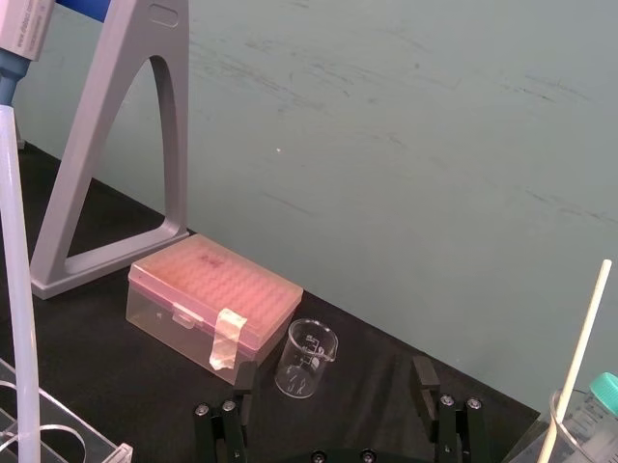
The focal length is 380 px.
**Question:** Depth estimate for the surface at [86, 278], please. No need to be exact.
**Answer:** Somewhere near 32 cm.

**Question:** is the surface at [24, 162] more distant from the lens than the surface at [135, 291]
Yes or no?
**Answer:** Yes.

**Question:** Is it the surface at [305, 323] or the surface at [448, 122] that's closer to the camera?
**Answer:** The surface at [305, 323] sits closer.

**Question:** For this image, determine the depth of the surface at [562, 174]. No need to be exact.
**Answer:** It's roughly 54 cm from the lens.

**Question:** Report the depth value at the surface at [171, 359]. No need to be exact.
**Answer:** 28 cm from the camera.

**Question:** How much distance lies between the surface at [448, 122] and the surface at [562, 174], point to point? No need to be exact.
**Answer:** Just about 18 cm.

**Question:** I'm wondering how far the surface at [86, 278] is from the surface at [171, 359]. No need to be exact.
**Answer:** About 11 cm, straight-line.

